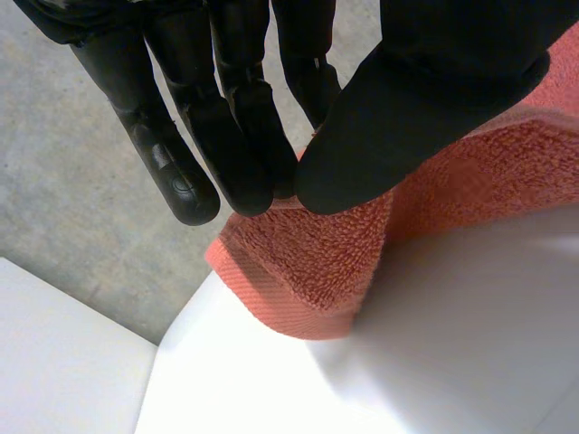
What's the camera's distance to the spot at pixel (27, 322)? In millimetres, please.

about 458 millimetres

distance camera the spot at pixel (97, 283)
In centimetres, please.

about 58.4 centimetres

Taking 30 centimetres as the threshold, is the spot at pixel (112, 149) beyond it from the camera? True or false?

true

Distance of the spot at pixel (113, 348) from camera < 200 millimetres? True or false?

false

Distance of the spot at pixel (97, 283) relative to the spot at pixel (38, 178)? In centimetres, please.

about 18.7 centimetres

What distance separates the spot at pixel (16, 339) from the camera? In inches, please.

about 16.7 inches

